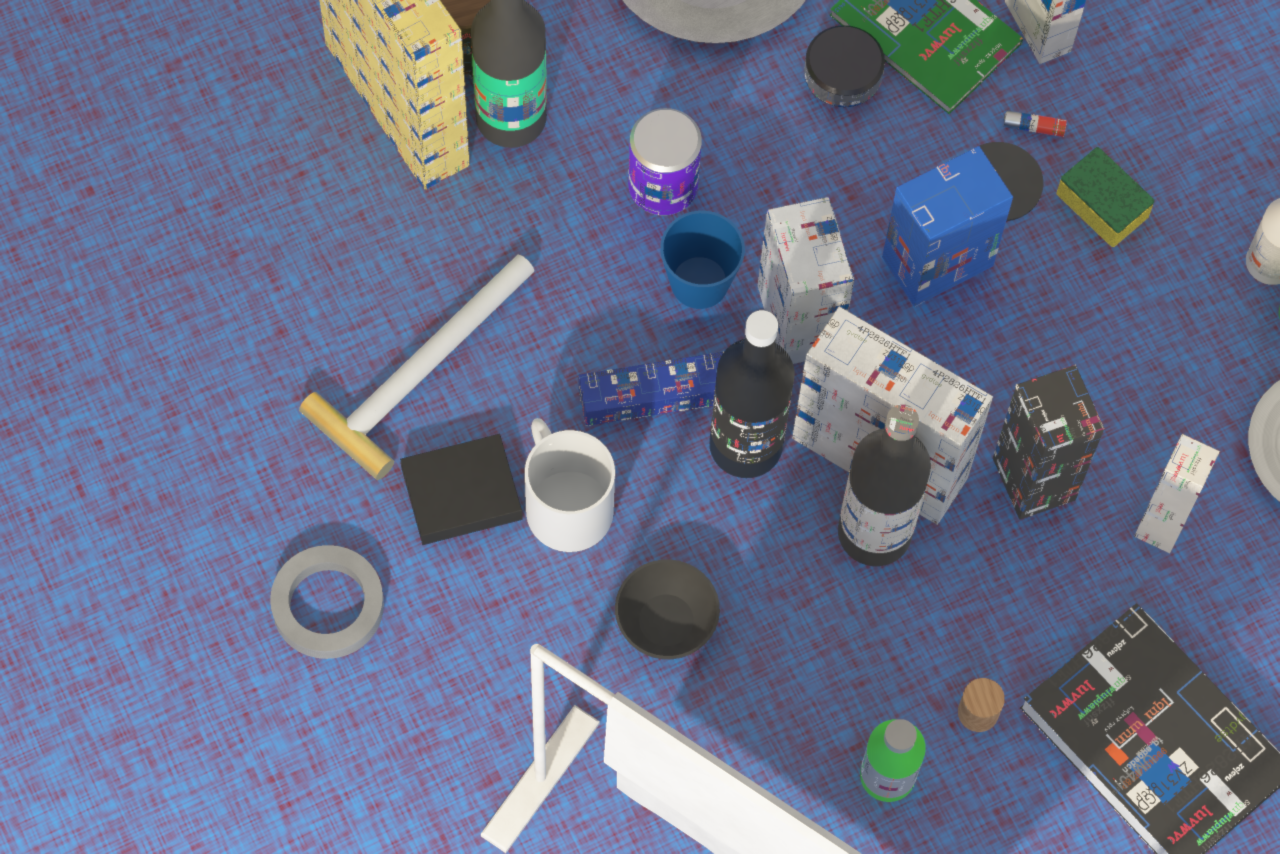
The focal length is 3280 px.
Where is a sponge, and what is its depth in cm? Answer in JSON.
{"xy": [1105, 196], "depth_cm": 344.3}
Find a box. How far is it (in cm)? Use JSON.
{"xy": [461, 489], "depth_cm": 331.7}
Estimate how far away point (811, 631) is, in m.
3.298
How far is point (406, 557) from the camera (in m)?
3.319
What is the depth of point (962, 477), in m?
3.312
